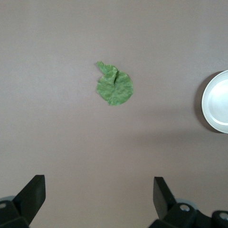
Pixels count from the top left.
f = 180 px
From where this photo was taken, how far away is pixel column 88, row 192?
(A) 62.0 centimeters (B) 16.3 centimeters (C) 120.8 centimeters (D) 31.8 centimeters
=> A
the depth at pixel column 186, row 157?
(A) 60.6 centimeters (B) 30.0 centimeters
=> A
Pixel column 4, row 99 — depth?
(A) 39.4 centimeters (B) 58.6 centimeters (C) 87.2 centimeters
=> B
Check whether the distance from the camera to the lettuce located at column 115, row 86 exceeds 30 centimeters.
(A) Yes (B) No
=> A
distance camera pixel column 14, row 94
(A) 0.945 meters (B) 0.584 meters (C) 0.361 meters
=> B
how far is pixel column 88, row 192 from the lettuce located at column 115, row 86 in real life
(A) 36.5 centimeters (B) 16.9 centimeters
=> A
